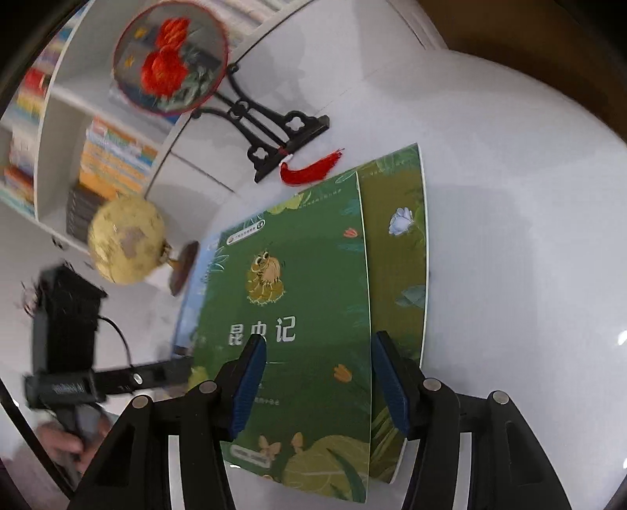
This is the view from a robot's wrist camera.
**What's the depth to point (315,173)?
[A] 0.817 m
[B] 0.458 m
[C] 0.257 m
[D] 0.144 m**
C

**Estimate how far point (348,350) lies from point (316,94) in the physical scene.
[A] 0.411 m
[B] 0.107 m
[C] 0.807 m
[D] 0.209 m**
A

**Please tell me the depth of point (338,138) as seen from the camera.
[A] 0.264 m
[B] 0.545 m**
A

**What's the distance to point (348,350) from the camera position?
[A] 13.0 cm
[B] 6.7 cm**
A

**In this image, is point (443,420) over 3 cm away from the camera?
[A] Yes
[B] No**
A

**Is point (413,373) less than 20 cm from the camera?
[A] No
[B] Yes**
B

